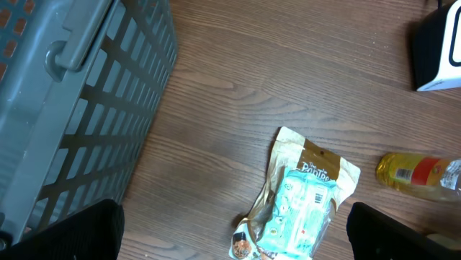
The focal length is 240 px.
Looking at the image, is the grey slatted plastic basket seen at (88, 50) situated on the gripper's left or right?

Left.

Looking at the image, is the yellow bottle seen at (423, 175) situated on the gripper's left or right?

Right.

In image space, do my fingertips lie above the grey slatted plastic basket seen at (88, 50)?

No.

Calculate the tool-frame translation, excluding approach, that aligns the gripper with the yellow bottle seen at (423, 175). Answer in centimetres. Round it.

26 cm right, then 12 cm down.

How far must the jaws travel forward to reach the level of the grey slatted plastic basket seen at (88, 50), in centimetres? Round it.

Around 8 cm.

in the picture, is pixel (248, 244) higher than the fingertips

No.

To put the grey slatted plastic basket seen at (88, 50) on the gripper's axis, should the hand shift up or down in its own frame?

Up.

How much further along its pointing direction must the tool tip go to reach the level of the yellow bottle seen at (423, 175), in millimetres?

Around 181 mm.

